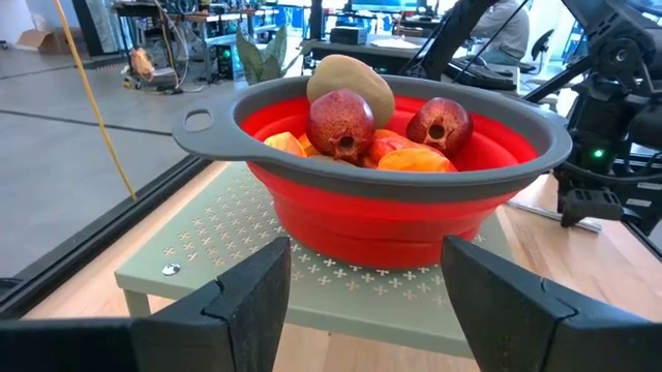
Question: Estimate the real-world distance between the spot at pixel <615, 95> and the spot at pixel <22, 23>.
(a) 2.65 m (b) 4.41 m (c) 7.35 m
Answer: c

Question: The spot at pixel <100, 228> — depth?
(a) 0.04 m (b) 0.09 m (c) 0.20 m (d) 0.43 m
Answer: d

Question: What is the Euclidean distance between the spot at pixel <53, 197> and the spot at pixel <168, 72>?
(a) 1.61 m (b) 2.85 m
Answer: b

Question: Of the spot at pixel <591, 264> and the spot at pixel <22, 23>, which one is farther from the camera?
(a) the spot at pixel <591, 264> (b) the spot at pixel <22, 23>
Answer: b

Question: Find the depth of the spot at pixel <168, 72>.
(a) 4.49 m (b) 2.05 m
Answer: a

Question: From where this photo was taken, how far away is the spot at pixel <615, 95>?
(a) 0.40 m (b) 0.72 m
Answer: a

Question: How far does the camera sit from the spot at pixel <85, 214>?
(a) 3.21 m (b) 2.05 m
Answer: b

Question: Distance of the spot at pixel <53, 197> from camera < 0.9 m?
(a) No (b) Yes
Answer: a

